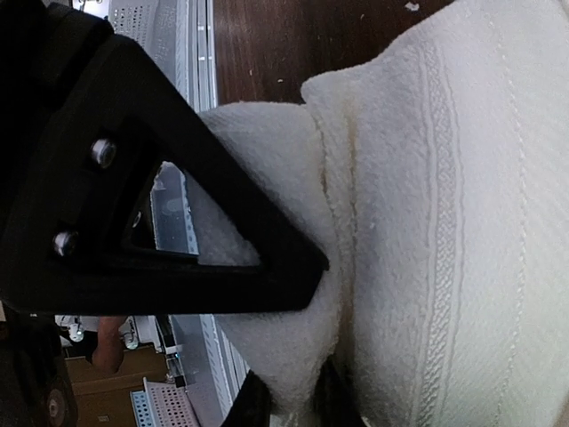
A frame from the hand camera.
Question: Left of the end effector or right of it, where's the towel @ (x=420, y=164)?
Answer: right

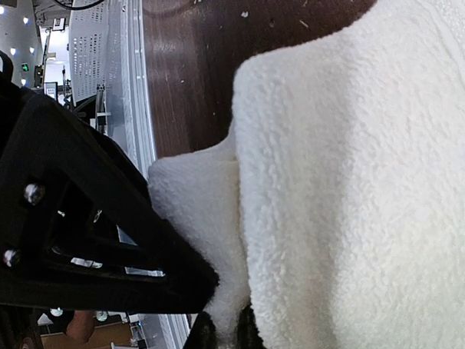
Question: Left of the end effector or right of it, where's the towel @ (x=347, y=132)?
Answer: right

